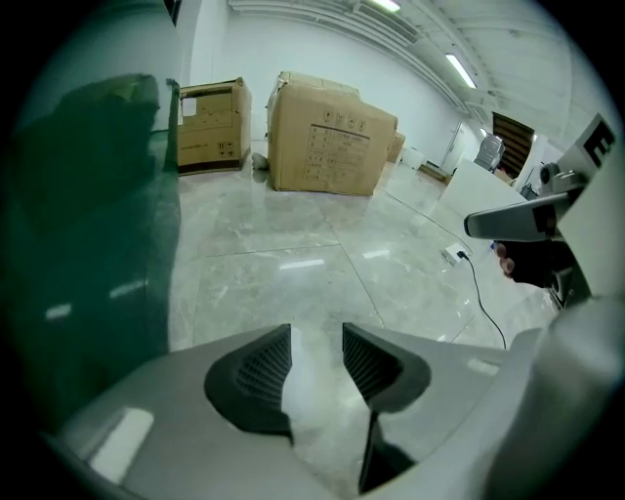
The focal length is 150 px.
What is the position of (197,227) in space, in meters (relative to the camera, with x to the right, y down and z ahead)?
(-0.389, -0.095, 0.417)

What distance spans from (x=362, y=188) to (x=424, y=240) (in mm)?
420

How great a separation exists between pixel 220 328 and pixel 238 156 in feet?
3.15

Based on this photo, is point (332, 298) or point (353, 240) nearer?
point (332, 298)

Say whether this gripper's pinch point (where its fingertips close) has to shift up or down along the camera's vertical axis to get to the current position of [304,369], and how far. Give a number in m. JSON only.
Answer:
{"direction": "down", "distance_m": 0.149}

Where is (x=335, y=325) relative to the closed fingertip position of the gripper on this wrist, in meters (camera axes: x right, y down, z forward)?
(0.036, 0.093, 0.181)

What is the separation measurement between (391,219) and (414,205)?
45.8 cm

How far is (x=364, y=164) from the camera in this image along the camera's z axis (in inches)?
25.60

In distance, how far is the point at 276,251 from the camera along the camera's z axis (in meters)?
0.40

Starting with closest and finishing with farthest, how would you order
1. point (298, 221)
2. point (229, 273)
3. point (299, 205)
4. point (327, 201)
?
1. point (229, 273)
2. point (298, 221)
3. point (299, 205)
4. point (327, 201)

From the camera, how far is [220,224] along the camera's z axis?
443 mm

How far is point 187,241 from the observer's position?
1.207 ft

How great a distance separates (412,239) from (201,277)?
30.04 inches

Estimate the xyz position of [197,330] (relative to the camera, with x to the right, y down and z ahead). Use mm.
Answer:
(-228, 148, 228)

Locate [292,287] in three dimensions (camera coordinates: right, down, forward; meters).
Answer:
(-0.051, 0.075, 0.336)

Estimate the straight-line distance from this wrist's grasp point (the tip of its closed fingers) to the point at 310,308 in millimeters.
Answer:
209

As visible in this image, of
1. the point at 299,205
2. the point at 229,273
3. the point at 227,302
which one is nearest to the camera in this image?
the point at 227,302

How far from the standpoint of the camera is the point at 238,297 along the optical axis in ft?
0.97

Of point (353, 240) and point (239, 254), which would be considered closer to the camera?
point (239, 254)

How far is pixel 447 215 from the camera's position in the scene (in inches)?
39.73

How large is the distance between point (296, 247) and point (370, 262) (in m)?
0.23

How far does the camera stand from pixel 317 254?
1.386 feet

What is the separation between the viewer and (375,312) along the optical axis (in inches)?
12.69

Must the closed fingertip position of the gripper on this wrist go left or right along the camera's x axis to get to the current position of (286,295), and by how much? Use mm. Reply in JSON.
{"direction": "left", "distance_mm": 70}

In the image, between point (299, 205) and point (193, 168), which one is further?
point (193, 168)

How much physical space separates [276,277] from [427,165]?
225.27 inches

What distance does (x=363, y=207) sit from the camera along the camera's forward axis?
69.8 cm
